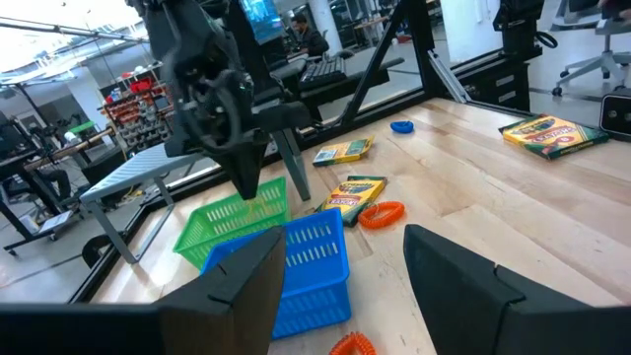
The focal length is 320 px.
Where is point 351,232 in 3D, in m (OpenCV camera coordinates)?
(0.041, 0.064, 0.399)

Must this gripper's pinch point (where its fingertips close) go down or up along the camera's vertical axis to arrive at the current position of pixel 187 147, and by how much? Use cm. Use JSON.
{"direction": "up", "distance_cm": 5.9}

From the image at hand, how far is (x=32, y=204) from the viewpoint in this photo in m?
3.613

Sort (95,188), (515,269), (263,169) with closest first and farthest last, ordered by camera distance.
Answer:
(515,269)
(95,188)
(263,169)

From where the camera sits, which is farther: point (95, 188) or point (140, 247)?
point (140, 247)

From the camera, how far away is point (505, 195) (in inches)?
13.98

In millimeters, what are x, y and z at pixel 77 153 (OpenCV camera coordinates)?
(-2886, -327, 3787)

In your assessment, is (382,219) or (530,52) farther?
(530,52)

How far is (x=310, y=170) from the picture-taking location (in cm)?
62.5

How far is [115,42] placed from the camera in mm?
3898

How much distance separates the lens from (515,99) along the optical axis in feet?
2.557

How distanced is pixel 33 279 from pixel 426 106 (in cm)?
372.3

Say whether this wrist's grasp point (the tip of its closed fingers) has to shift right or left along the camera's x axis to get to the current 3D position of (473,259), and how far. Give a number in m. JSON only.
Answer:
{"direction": "right", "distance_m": 0.028}

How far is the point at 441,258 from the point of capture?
0.266ft

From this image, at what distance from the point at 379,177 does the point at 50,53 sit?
15.861 feet

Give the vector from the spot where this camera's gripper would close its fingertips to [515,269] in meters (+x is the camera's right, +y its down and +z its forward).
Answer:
(0.156, 0.056, 0.158)

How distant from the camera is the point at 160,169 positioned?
0.468 meters

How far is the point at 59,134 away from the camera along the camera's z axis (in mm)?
3770

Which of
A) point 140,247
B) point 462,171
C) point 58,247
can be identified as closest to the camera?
point 462,171

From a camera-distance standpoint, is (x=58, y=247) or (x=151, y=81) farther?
(x=151, y=81)

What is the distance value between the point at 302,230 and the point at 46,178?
4447 mm

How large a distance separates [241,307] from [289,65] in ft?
4.089

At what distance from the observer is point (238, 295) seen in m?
0.061

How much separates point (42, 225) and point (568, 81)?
557.4 cm

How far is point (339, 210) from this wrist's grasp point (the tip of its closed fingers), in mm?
227

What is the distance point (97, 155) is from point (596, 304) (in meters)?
4.960

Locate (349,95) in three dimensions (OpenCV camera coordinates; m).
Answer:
(0.105, -0.288, 1.078)
